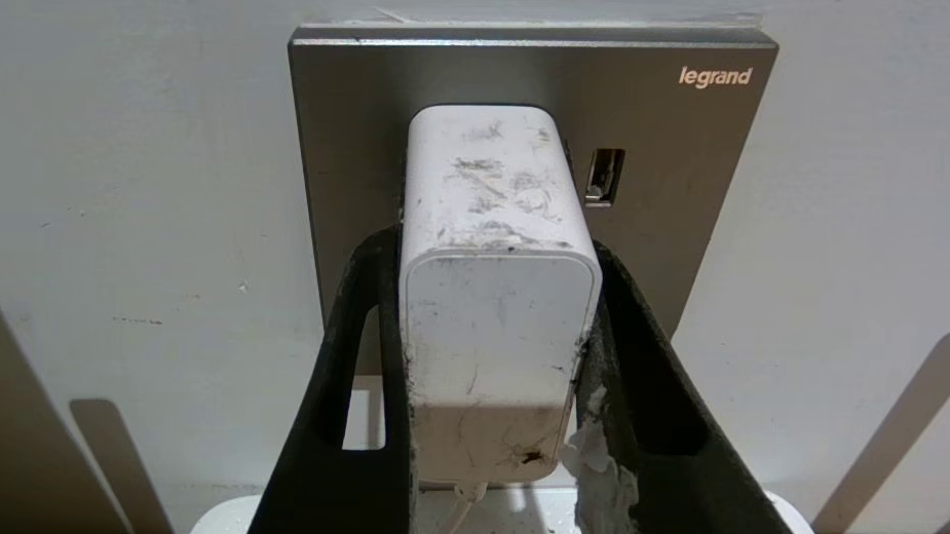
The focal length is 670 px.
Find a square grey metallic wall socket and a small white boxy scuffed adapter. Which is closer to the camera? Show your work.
Square grey metallic wall socket: pixel (651, 91), depth ≈ 12.4 cm
Small white boxy scuffed adapter: pixel (500, 276), depth ≈ 10.1 cm
Depths: 10.1 < 12.4
Closer to the camera: small white boxy scuffed adapter
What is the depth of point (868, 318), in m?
0.178
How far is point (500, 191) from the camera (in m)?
0.107
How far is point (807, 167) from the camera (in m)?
0.146
